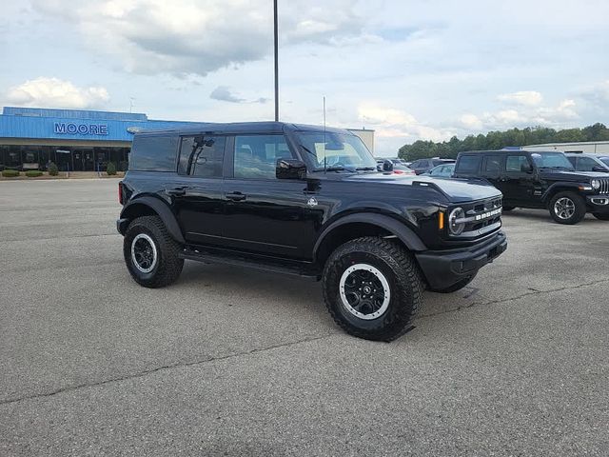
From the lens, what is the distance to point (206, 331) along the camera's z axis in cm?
440

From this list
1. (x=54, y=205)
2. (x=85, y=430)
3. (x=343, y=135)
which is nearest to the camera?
(x=85, y=430)

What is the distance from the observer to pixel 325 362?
3.78 meters

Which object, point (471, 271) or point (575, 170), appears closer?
point (471, 271)

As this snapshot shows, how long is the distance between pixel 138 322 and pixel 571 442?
11.9 ft

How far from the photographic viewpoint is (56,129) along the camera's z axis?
144ft

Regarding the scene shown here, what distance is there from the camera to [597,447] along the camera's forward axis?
8.73 feet

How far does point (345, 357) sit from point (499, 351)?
1.26 m

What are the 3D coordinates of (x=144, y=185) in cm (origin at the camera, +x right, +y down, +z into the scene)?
(-196, -53, 601)

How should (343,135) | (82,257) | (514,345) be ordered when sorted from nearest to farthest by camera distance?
(514,345) → (343,135) → (82,257)

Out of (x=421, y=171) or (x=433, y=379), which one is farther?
(x=421, y=171)

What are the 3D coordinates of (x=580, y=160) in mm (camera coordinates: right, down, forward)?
(7898, -1944, 14031)

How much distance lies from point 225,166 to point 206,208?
0.50 metres

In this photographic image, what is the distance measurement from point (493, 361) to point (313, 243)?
6.07ft

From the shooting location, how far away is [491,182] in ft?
43.2

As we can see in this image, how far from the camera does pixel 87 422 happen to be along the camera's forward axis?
2895 mm

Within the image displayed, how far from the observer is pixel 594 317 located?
4809mm

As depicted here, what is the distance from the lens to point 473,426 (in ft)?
9.45

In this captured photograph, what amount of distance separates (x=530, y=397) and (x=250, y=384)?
1858 mm

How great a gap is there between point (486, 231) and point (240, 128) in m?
2.74

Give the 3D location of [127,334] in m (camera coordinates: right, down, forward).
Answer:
(-1.55, 0.93, 4.31)

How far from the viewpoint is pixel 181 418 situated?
9.67ft

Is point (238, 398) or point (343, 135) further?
point (343, 135)
